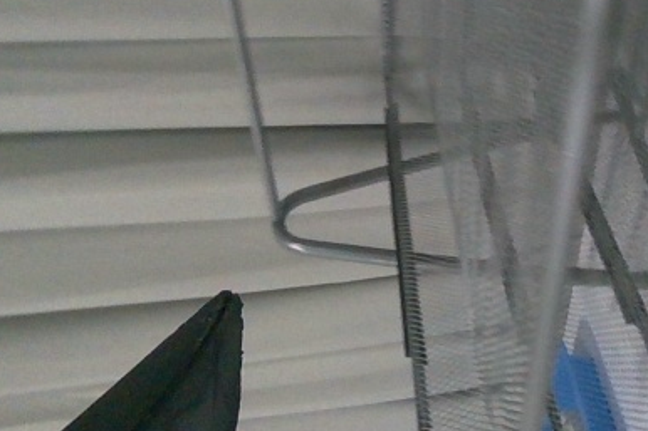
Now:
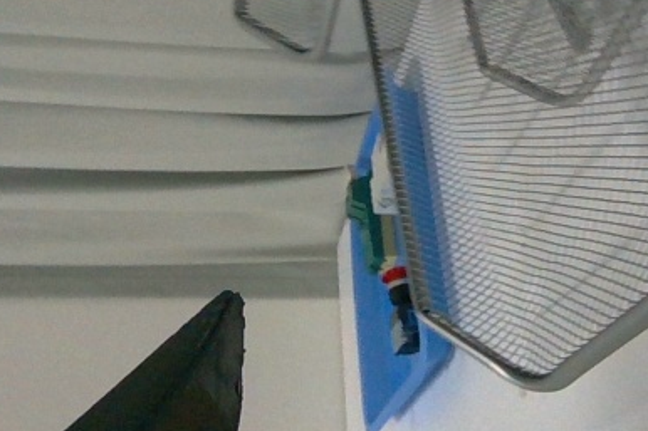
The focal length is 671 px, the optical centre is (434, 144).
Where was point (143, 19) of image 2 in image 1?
[313, 330]
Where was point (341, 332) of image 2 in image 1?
out of view
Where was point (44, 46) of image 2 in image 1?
hidden
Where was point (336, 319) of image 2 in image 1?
out of view
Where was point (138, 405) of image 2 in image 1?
on the gripper
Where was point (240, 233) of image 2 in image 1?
out of view
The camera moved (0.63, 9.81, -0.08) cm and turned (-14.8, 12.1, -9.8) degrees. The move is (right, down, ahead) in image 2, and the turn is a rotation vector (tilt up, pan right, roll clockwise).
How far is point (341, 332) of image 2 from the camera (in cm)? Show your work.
In image 1: out of view, so can't triangulate
Depth ~ 103.3 cm
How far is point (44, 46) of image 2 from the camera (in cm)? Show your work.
In image 1: hidden, so can't triangulate
Depth ~ 64.0 cm
